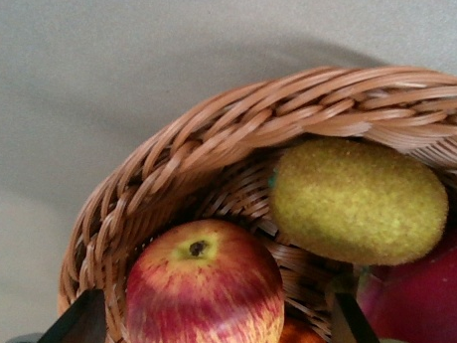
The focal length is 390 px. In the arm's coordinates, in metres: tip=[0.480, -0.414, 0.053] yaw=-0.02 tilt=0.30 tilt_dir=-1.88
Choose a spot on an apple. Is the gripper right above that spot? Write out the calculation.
Apple: at (204, 307)
Spot straight below the gripper: (219, 314)
Error right in the picture: about -0.002 m
Error up in the picture: about 0.019 m
Picture right, in the arm's axes = (cos(yaw), sin(yaw)) = (cos(-0.02), sin(-0.02)) = (1.000, -0.020)
Picture up, in the arm's axes = (-sin(yaw), cos(yaw)) = (0.020, 1.000)
Move = error right * picture right + error up * picture up = -0.002 * (1.000, -0.020) + 0.019 * (0.020, 1.000) = (-0.002, 0.019) m
Goal = tip + move = (0.480, -0.414) + (-0.002, 0.019) = (0.478, -0.395) m
Distance to move = sqrt((-0.002)^2 + 0.019^2) = 0.019 m
Lined up (within 0.02 m)? 0.019 < 0.02, so yes
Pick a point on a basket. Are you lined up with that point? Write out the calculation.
Basket: at (222, 139)
Spot straight below the gripper: (219, 314)
Error right in the picture: about 0.006 m
Error up in the picture: about 0.081 m
Picture right, in the arm's axes = (cos(yaw), sin(yaw)) = (cos(-0.02), sin(-0.02)) = (1.000, -0.020)
Picture up, in the arm's axes = (-sin(yaw), cos(yaw)) = (0.020, 1.000)
Move = error right * picture right + error up * picture up = 0.006 * (1.000, -0.020) + 0.081 * (0.020, 1.000) = (0.008, 0.081) m
Goal = tip + move = (0.480, -0.414) + (0.008, 0.081) = (0.488, -0.333) m
Distance to move = sqrt(0.008^2 + 0.081^2) = 0.081 m
Lined up (within 0.02 m)? 0.081 >= 0.02, so no
